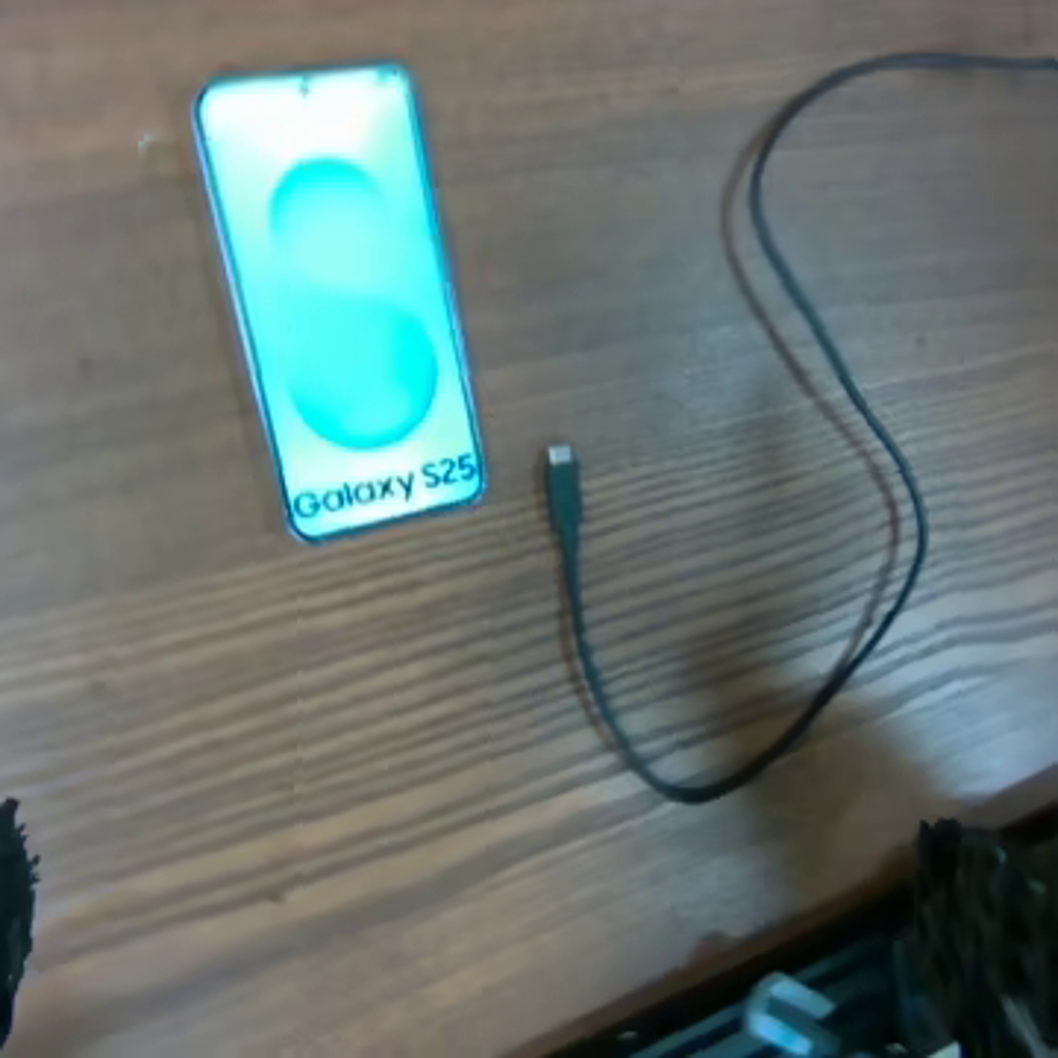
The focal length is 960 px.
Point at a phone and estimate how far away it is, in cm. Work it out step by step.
Pixel: (324, 207)
Endpoints: (296, 70), (387, 523)
Size in pixels = √((387 - 296)² + (523 - 70)²) = 462 px
Real size ≈ 14.7 cm
Distance = focal length × real size / size in pixels = 960 × 14.7 / 462 = 30.5 cm
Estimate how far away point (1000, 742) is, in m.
0.45
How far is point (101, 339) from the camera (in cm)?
29.4
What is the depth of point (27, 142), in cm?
28.1
